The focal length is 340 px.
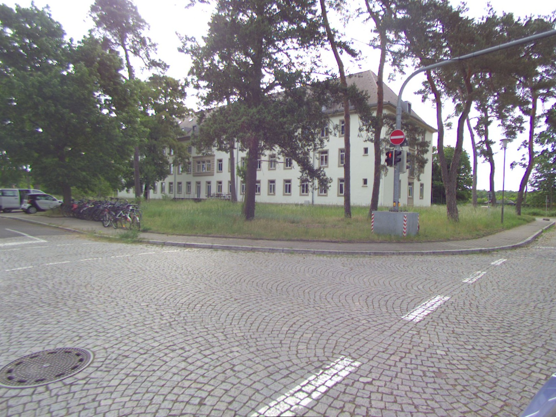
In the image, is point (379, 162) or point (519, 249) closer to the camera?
point (519, 249)

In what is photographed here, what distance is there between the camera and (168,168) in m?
67.4

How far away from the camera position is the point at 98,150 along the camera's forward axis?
84.4 ft

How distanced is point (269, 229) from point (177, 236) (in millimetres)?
3442

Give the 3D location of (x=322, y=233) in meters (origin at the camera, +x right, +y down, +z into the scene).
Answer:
(1.70, 0.91, 13.10)

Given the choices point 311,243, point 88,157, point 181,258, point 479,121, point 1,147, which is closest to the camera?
point 181,258

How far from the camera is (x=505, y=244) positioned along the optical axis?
12725 millimetres

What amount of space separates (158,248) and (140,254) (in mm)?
1305

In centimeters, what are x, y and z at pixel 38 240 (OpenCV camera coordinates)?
(-785, 99, 1149)

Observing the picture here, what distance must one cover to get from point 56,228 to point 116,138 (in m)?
8.32

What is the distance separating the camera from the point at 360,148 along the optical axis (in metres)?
40.0

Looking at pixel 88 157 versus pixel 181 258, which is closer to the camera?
pixel 181 258

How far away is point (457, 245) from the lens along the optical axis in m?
11.9

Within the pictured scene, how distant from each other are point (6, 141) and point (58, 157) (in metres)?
4.23

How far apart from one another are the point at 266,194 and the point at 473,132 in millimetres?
28110

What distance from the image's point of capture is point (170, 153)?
221 ft

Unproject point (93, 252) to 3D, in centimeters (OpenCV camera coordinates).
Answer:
(-487, 112, 925)

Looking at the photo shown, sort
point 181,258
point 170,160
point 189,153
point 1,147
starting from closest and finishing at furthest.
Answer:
point 181,258 → point 1,147 → point 189,153 → point 170,160

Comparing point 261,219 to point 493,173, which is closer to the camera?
point 261,219

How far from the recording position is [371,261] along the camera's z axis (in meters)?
8.63

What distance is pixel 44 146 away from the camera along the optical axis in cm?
2207

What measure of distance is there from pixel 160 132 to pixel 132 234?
48.4 meters

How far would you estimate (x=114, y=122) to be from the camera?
22.3 metres
